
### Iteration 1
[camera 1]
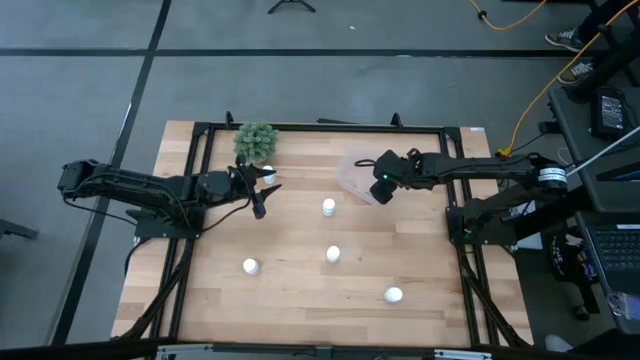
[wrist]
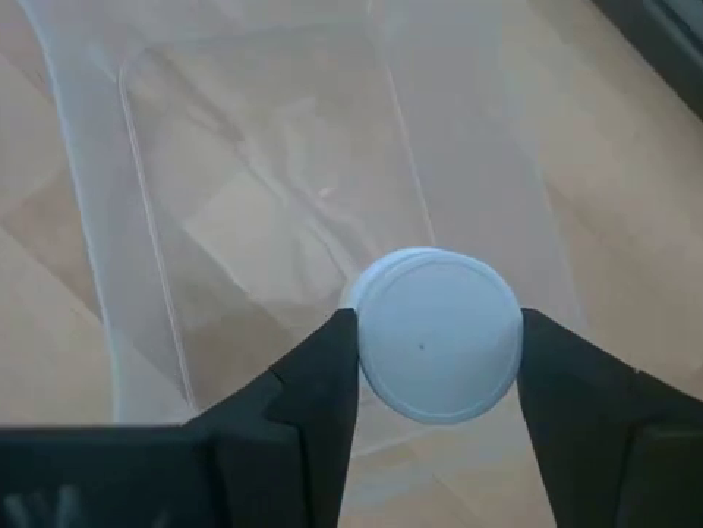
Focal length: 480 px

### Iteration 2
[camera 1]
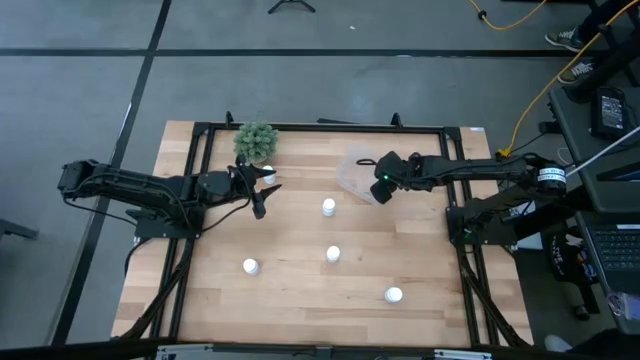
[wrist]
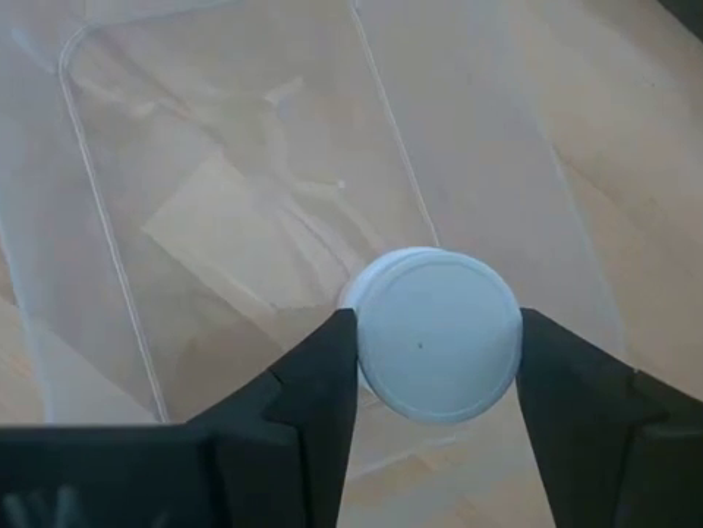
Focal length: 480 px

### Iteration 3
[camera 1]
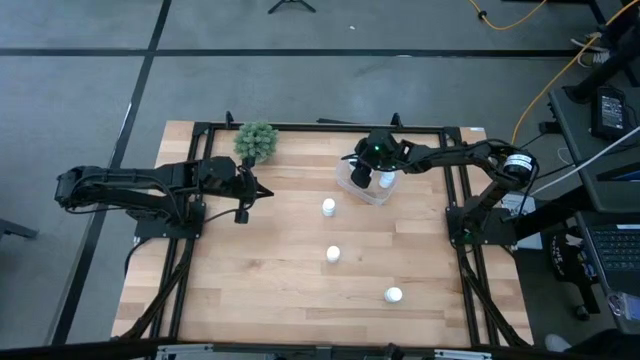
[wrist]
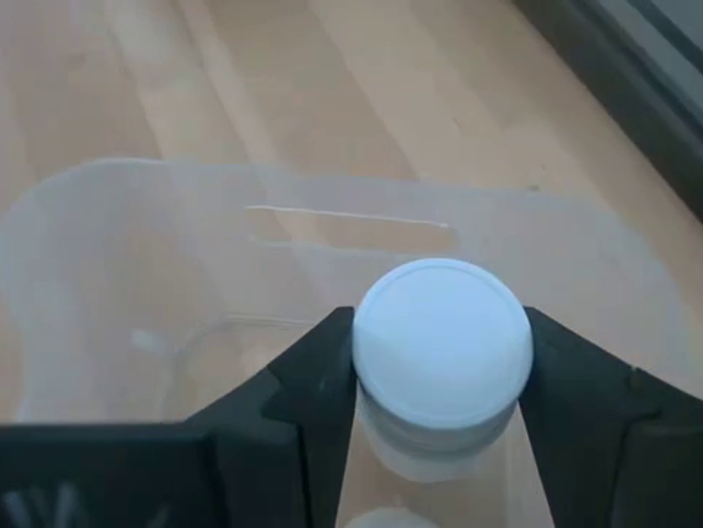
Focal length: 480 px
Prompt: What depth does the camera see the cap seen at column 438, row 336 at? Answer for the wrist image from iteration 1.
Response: 9.4 centimetres

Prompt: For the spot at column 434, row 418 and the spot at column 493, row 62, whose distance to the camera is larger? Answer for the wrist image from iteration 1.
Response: the spot at column 493, row 62

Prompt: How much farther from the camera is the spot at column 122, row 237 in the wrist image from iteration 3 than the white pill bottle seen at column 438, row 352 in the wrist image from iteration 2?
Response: 9.5 centimetres

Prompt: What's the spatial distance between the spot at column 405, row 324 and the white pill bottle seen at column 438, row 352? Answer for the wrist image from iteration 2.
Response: 0.9 centimetres

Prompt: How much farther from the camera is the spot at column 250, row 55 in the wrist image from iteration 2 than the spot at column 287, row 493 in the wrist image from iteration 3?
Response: 13.3 centimetres

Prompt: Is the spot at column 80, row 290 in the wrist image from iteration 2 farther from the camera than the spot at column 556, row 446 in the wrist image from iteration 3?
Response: yes

